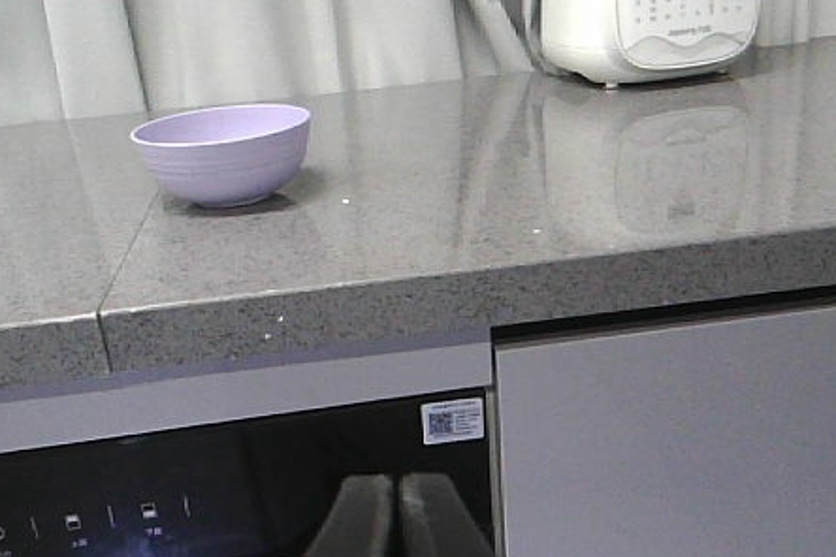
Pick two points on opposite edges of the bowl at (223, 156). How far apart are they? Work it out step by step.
Actual span ≈ 11.5 cm
Edges: (147, 166), (306, 146)
Span in pixels = √((306 - 147)² + (166 - 146)²) = 160 px
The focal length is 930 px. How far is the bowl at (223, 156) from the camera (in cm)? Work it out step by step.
Depth = focal length × actual span / span in pixels = 930 × 11.5 / 160 = 66.8 cm
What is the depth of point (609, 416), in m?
0.610
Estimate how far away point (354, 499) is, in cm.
10.9
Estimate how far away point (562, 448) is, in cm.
61.6
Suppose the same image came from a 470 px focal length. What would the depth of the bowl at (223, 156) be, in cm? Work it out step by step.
Depth = focal length × actual span / span in pixels = 470 × 11.5 / 160 = 33.8 cm
